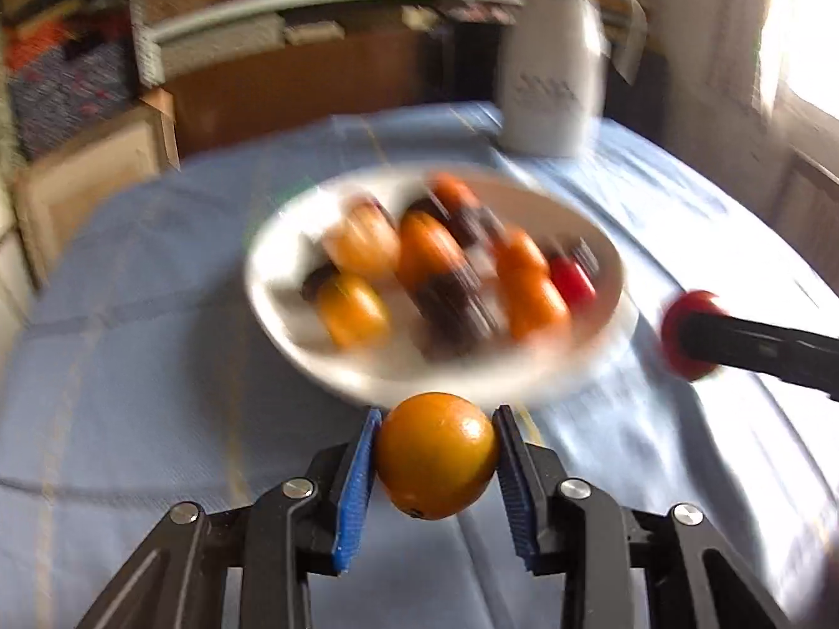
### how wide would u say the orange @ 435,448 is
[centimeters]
3.4 cm

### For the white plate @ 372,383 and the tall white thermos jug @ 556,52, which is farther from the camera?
The tall white thermos jug

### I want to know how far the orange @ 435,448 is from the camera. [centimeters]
9.8 cm

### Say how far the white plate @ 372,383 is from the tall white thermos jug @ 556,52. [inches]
17.8 in

